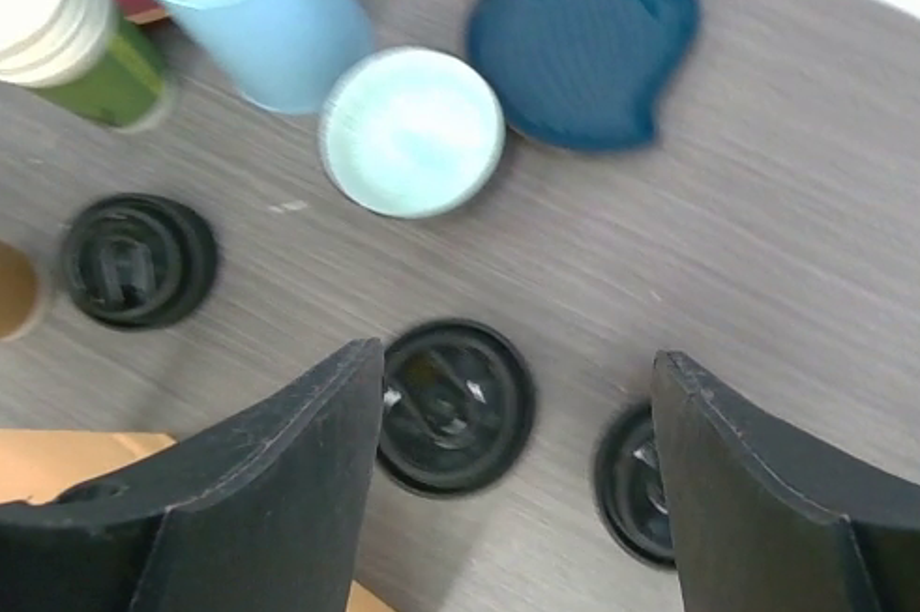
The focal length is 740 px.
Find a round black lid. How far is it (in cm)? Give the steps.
Position in the image: (630, 495)
Edges: (617, 419), (640, 557)
Apparent size = √((640 − 617)² + (557 − 419)²) = 140 px
Actual size ≈ 6.8 cm
Depth = focal length × actual size ÷ apparent size = 740 × 6.8 ÷ 140 = 35.9 cm
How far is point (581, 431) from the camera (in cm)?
46.3
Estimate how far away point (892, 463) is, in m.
0.452
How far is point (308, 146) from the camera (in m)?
0.510
